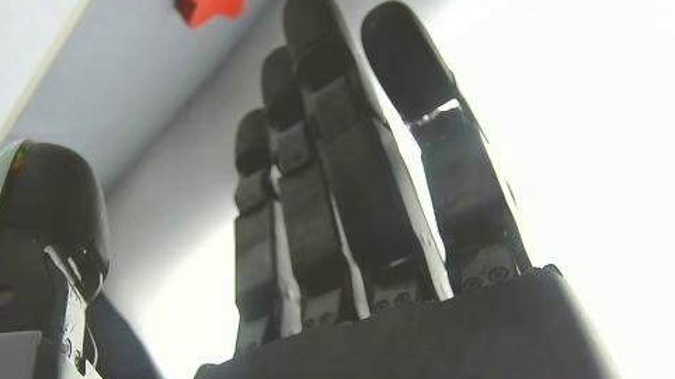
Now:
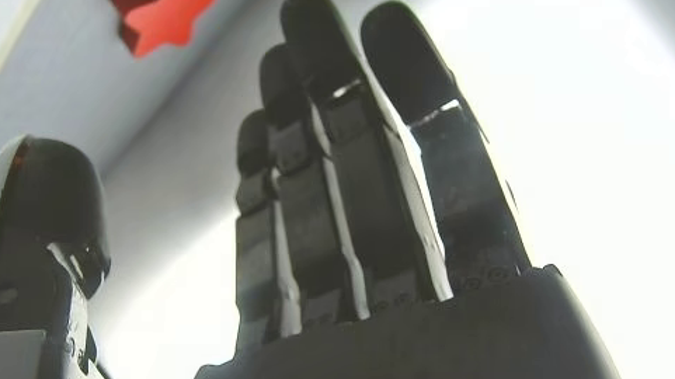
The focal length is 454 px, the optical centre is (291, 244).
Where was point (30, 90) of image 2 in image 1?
[90, 59]
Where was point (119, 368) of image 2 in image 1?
[156, 339]
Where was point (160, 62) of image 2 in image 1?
[212, 33]
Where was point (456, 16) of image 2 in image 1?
out of view
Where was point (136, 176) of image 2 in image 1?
[178, 151]
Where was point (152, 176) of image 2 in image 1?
[193, 151]
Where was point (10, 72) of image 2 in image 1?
[75, 39]
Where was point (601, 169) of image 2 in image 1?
[648, 145]
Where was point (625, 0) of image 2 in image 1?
out of view
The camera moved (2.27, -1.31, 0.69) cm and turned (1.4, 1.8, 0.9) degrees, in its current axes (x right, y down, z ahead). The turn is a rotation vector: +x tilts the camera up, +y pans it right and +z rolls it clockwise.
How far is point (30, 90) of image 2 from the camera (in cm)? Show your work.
Same point in image 1: (90, 59)
Lens distortion: small
Without the rotation = (90, 59) rotated by (-1.4, -1.8, -0.9) degrees = (72, 73)
Disparity in x = 72 - 30 = 42 px
Pixels from centre = 72 - 291 = -219 px
Depth = (focal length · move right - pixels from centre · move ahead) / disparity = (454 · 2.27 - (-219) · 0.69) / 42 = (1030.58 - (-151.11)) / 42 = 1181.69 / 42 = 28.1 cm
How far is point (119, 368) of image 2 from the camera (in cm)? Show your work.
Same point in image 1: (156, 339)
Lens distortion: small
Without the rotation = (156, 339) rotated by (-1.4, -1.8, -0.9) degrees = (141, 354)
Disparity in x = 141 - 119 = 22 px
Pixels from centre = 141 - 291 = -150 px
Depth = (focal length · move right - pixels from centre · move ahead) / disparity = (454 · 2.27 - (-150) · 0.69) / 22 = (1030.58 - (-103.5)) / 22 = 1134.08 / 22 = 51.5 cm
